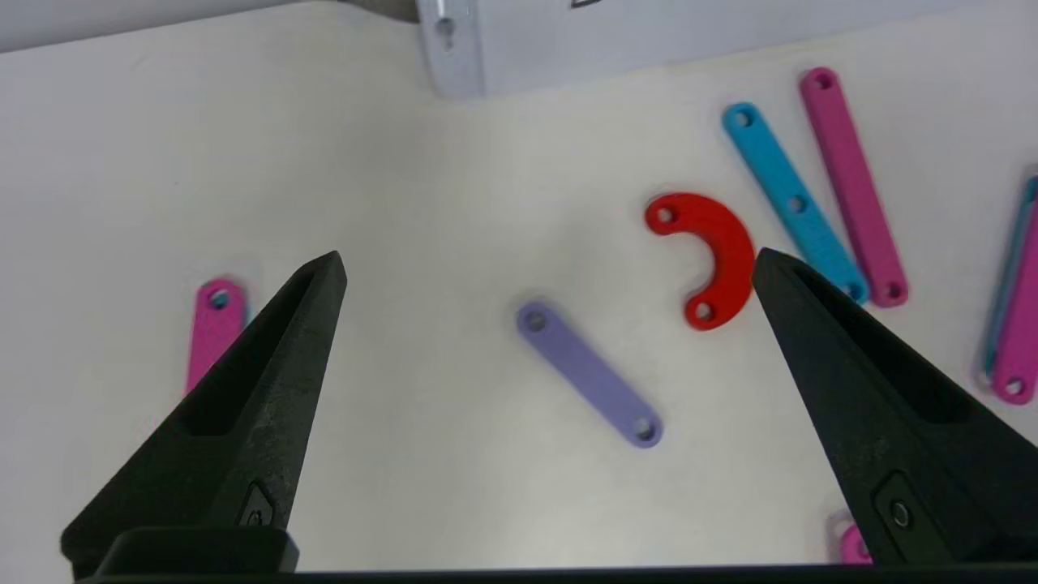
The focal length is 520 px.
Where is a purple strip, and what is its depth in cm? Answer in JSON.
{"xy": [589, 373], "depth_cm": 24.4}
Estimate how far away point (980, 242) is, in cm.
27.7
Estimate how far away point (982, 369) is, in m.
0.266
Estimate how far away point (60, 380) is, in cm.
23.4
